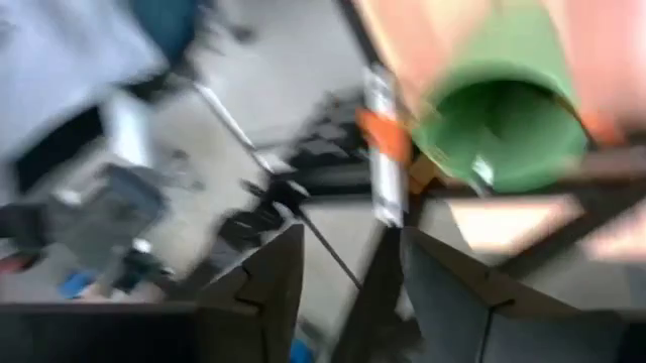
Query: need distance pixel (137, 180) to pixel (243, 73)
A) 140 centimeters B) 33 centimeters C) 68 centimeters
Result: A) 140 centimeters
Query: need distance pixel (36, 100) to pixel (275, 135)
A) 68 centimeters B) 37 centimeters C) 237 centimeters D) 127 centimeters
Result: D) 127 centimeters
Query: need distance pixel (234, 84) to pixel (587, 98)
A) 161 centimeters B) 34 centimeters C) 74 centimeters D) 348 centimeters
Result: A) 161 centimeters
